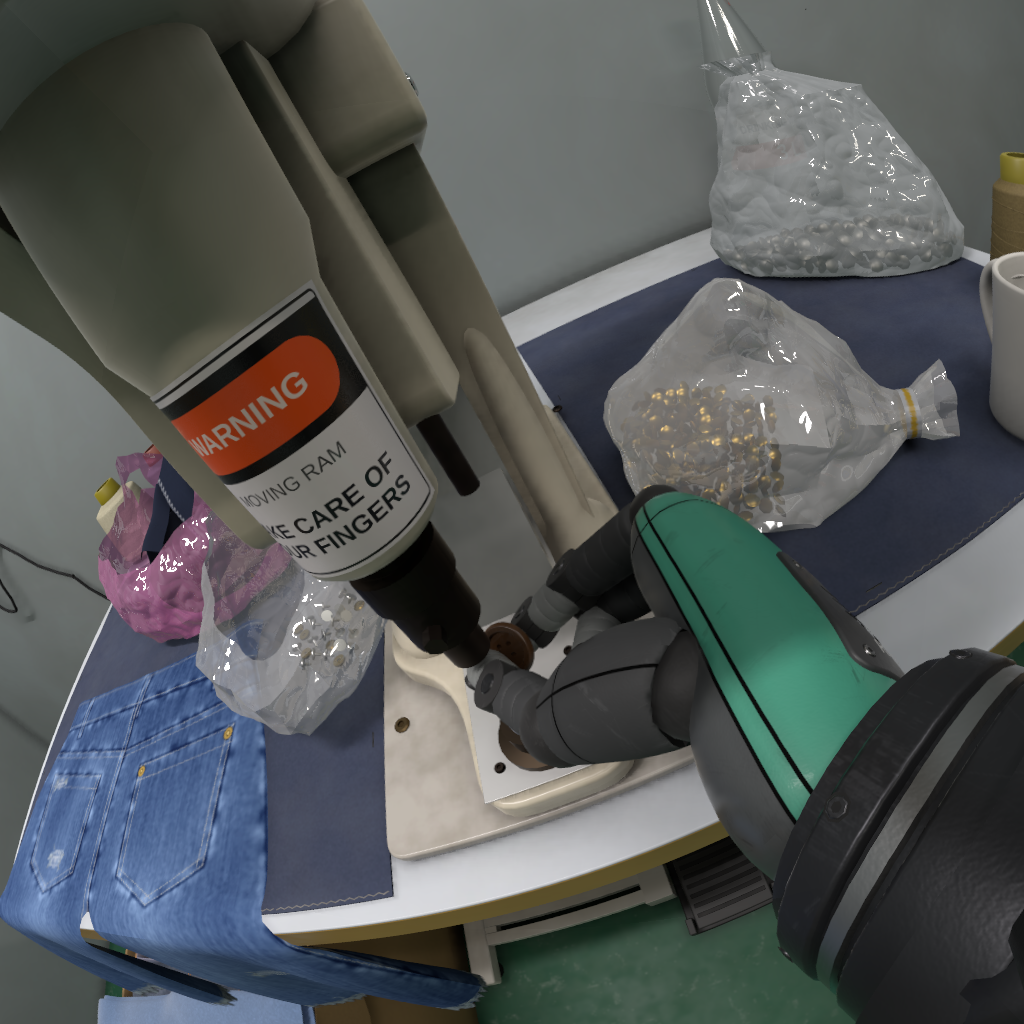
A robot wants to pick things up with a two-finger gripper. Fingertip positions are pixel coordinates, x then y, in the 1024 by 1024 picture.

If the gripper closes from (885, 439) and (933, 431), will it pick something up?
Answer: Yes

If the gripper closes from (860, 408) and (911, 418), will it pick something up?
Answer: No

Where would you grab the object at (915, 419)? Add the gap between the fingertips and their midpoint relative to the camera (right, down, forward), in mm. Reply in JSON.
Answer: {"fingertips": [[885, 436], [932, 430]], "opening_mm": 32, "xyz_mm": [236, -47, 253]}

